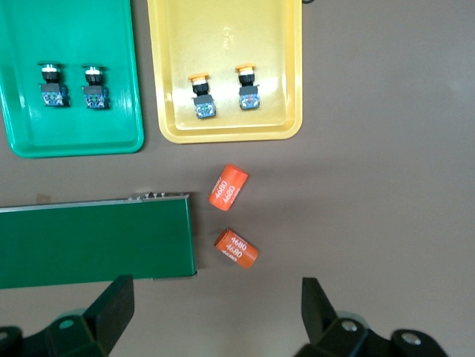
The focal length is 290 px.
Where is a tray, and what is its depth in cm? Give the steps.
Location: (210, 36)
Edge pixels: (154, 71), (301, 71)
Size in the image = 301 − 154 = 147 px
Physical size ≈ 26.5 cm
Distance = focal length × physical size / size in the image = 290 × 26.5 / 147 = 52.3 cm
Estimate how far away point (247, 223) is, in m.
0.60
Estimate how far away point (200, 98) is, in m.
0.52
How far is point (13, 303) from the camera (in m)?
0.62
